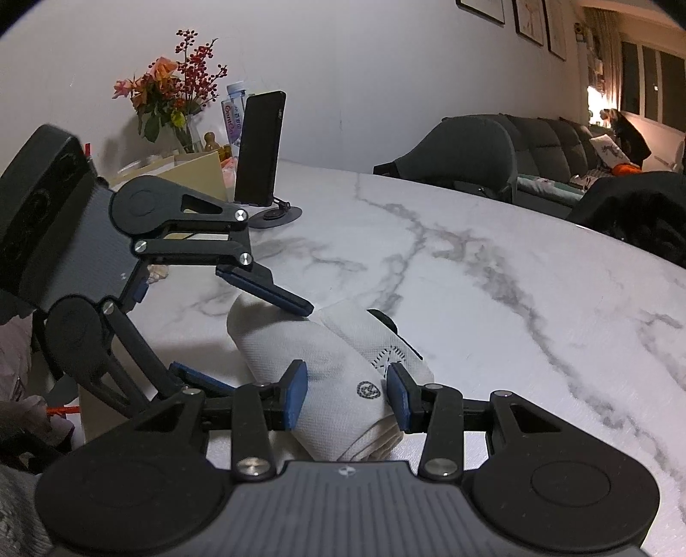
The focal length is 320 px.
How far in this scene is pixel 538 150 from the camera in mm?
1505

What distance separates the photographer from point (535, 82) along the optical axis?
5.396 ft

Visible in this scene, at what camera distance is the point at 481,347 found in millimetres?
215

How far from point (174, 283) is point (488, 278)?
350 mm

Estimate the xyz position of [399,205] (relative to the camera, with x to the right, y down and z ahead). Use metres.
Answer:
(0.081, -0.140, 0.466)

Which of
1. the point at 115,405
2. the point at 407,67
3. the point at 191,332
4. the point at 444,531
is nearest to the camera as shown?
the point at 444,531

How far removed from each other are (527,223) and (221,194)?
47.1cm

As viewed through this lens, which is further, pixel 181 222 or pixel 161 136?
pixel 161 136

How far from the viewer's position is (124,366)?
23.7 cm

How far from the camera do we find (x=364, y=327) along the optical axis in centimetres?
18.8

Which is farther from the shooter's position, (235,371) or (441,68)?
(441,68)

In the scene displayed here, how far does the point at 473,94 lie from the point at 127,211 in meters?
1.743

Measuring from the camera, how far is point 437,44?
3.470ft

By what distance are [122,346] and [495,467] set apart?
1.077 feet

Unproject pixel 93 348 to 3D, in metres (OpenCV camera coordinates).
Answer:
(-0.132, 0.026, 0.126)

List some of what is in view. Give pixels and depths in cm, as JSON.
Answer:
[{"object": "round black stand", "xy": [275, 214], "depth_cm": 47.4}, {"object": "table", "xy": [493, 274], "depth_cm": 28.9}, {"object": "white shopping bag", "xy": [326, 364], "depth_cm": 15.1}, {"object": "plastic bottle", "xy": [234, 114], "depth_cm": 44.4}, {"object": "pale box", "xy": [193, 176], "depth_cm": 43.0}, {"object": "black phone", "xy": [260, 148], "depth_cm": 39.8}]

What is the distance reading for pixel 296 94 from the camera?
0.853m

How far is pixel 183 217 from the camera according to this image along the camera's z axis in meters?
0.163
